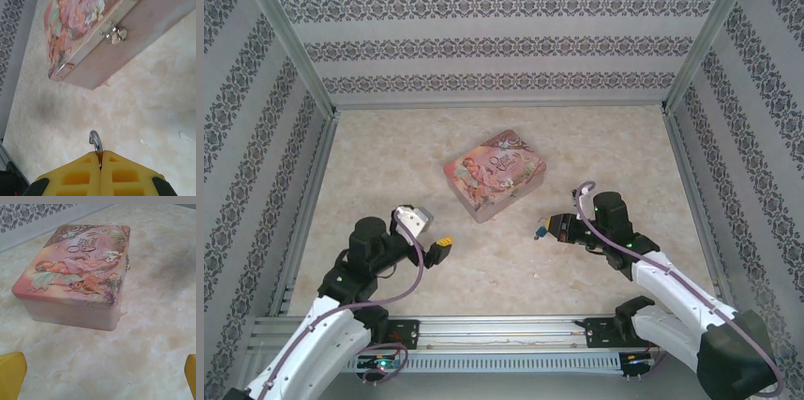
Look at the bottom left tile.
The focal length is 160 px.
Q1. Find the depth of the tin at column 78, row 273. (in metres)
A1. Around 0.280 m.

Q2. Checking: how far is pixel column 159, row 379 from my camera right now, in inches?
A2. Around 9.3 in.

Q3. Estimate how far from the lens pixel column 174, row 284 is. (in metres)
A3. Around 0.361 m.

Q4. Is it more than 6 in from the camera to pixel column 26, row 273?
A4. Yes.

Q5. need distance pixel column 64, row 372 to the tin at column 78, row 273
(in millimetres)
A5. Around 165 mm.

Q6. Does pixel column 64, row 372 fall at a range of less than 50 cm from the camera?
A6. Yes.

